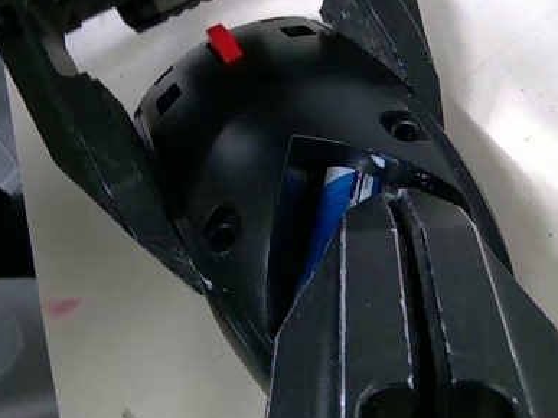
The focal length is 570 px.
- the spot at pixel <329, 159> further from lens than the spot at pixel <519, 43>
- no
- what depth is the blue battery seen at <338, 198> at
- 10.7 centimetres
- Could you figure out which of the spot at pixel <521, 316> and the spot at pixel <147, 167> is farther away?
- the spot at pixel <147, 167>
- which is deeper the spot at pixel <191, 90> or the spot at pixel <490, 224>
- the spot at pixel <191, 90>
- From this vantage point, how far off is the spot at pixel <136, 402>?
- 12.7 centimetres
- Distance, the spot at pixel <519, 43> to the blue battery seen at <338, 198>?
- 7.1 centimetres
